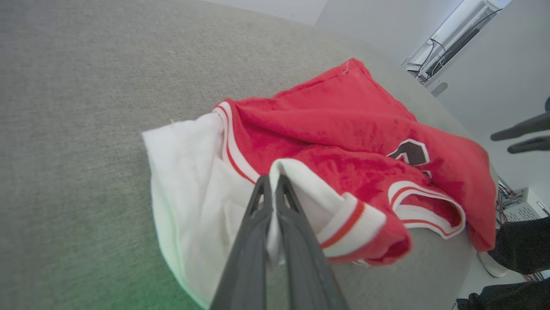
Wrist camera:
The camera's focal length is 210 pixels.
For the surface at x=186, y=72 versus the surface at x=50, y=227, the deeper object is the surface at x=186, y=72.
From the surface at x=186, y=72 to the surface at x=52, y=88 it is 85 millimeters.
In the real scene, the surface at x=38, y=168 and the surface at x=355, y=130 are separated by 205 millimeters, point to point.
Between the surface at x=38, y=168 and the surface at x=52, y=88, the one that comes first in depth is the surface at x=38, y=168.
